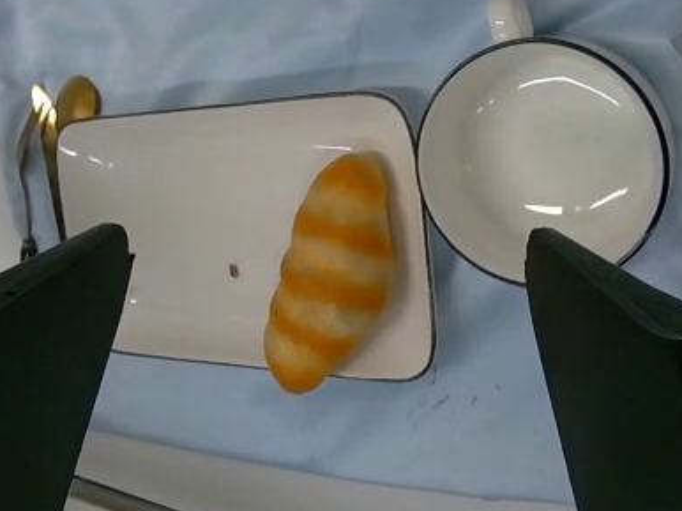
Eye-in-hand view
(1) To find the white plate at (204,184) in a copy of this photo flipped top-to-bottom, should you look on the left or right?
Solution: Left.
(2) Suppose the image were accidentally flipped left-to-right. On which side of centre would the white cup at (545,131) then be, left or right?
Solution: Left.
